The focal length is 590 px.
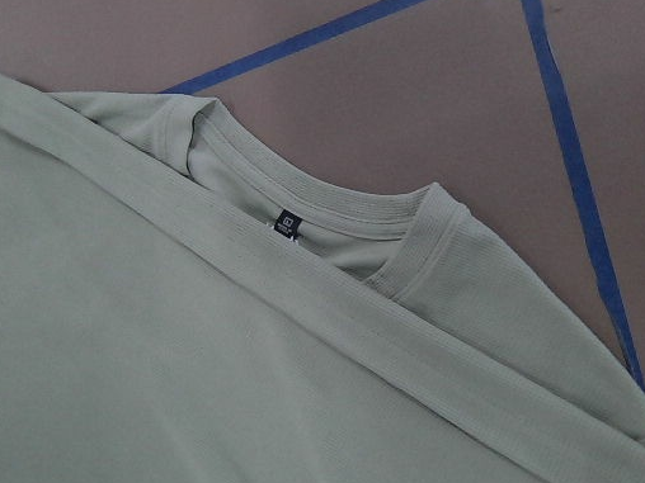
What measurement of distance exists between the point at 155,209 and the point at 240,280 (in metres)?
0.080

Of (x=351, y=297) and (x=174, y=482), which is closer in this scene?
(x=351, y=297)

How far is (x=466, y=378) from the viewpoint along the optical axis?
328 millimetres

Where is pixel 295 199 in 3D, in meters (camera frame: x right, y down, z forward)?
(-0.017, -0.026, 0.366)

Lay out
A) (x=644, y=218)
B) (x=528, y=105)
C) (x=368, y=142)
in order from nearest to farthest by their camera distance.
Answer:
1. (x=644, y=218)
2. (x=528, y=105)
3. (x=368, y=142)

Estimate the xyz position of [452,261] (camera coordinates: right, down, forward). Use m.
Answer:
(0.074, 0.012, 0.333)

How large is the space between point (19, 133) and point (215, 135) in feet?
0.553

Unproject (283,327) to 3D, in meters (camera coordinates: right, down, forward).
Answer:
(-0.024, 0.054, 0.367)

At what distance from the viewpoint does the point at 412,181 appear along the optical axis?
34.2 cm

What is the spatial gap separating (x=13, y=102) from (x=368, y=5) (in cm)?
28.0

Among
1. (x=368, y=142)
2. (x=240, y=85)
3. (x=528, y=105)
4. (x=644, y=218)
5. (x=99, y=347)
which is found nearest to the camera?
(x=644, y=218)

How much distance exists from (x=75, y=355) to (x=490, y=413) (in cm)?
29.0

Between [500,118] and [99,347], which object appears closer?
[500,118]

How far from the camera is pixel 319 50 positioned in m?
0.363

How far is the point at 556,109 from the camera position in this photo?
31.6cm

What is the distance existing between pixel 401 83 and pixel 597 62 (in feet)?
0.348

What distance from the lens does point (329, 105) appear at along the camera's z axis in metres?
0.359

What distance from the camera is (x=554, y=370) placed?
313mm

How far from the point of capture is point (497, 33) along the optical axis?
1.076 ft

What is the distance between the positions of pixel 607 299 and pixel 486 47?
0.504ft

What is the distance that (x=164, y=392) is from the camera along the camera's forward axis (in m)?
0.399

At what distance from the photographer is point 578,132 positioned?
31.2cm

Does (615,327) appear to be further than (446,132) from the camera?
No
